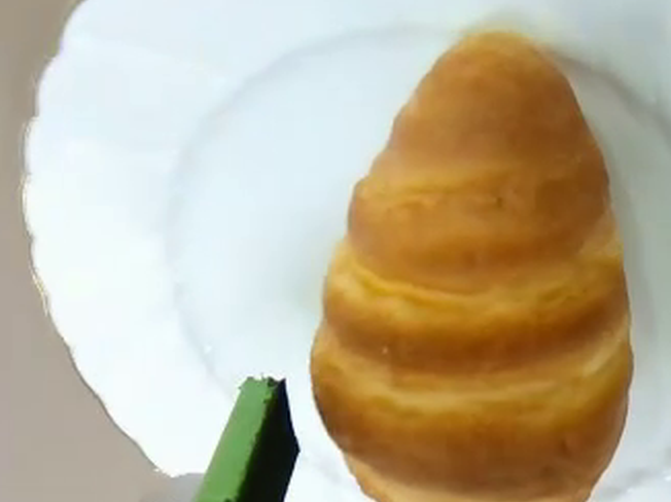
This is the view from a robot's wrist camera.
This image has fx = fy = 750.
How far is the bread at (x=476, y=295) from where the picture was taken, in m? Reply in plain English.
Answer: That's 0.128 m.
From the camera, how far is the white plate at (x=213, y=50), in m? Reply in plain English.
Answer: I'd estimate 0.150 m.
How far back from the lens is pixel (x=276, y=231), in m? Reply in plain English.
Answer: Somewhere near 0.175 m.
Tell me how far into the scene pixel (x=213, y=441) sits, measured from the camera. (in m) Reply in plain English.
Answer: Depth: 0.220 m.
